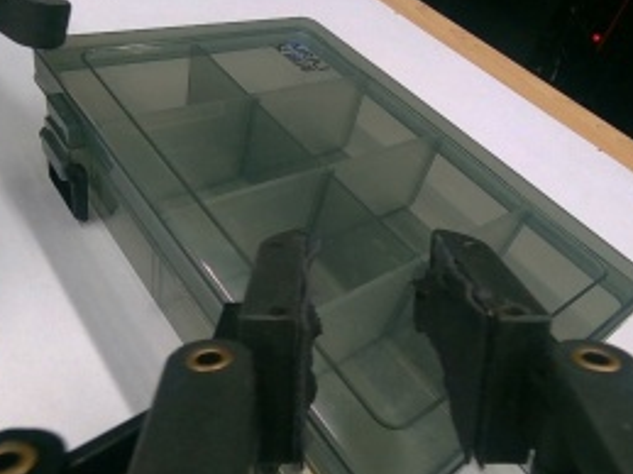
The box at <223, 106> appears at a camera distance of 20.3 cm.
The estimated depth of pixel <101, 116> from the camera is 17.4 cm.
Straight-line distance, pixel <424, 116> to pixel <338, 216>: 6.9 cm.
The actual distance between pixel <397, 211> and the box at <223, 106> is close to 9.1 cm.
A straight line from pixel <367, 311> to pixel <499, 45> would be 144.8 cm long.
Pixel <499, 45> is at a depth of 141.8 cm.
